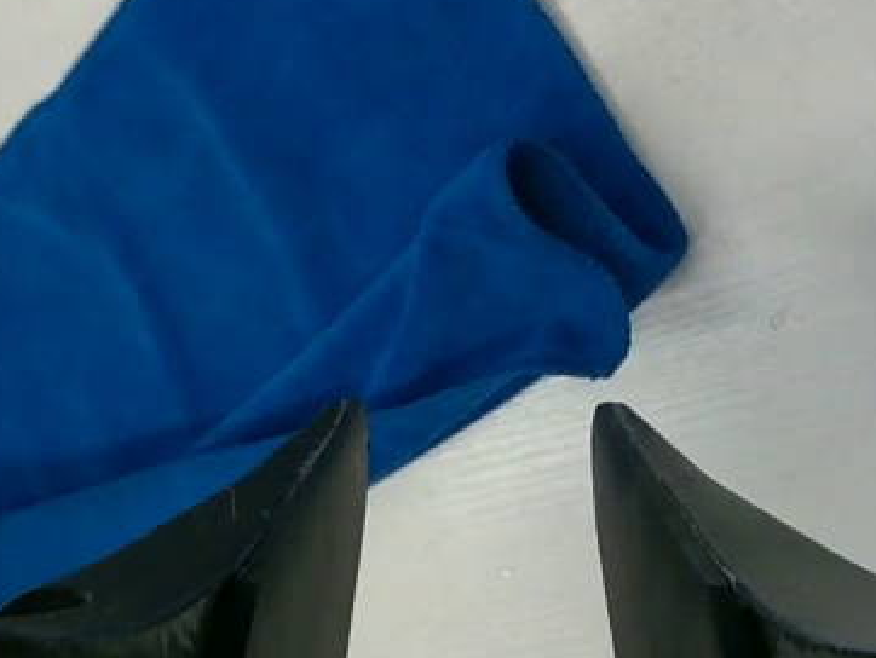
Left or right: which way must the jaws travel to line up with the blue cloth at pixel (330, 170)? Left.
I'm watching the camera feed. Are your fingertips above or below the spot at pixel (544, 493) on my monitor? Above.
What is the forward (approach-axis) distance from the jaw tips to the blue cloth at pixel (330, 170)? 0.128 m.
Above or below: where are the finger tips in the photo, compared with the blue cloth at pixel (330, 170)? Below.
